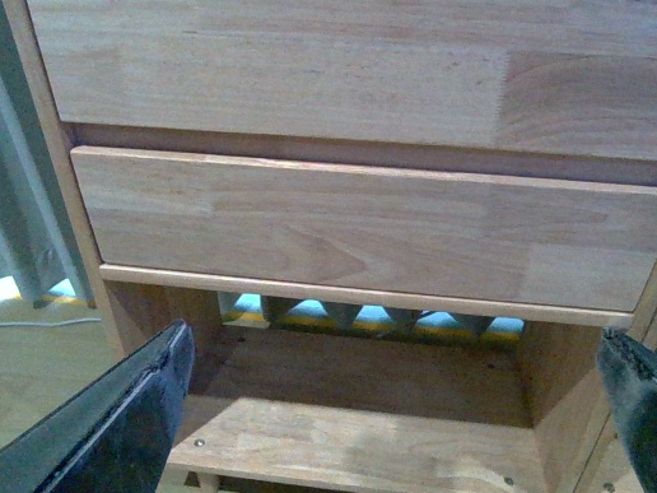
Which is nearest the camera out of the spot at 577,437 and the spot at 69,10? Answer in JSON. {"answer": "spot at 69,10"}
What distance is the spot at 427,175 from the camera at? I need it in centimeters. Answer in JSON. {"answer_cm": 43.5}
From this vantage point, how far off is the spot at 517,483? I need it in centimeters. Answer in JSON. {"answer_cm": 71.3}
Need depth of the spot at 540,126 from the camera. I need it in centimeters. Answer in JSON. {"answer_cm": 39.5}
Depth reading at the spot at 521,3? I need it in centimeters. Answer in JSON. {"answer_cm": 34.7}
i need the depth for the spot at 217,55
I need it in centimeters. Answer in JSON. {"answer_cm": 40.4}
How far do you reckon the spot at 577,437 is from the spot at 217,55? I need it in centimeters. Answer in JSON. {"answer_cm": 59.5}
